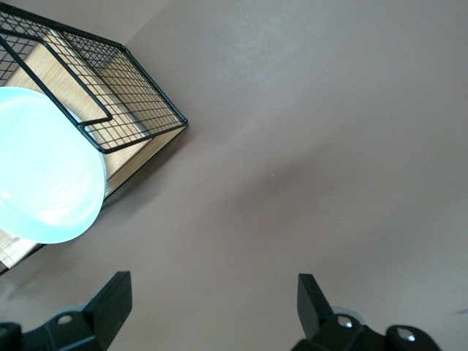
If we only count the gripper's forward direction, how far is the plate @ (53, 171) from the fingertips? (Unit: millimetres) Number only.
178
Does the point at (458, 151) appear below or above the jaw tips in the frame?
above
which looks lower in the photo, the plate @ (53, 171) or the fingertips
the fingertips
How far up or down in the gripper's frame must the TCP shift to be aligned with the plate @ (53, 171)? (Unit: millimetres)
46 up
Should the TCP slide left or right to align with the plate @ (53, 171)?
left
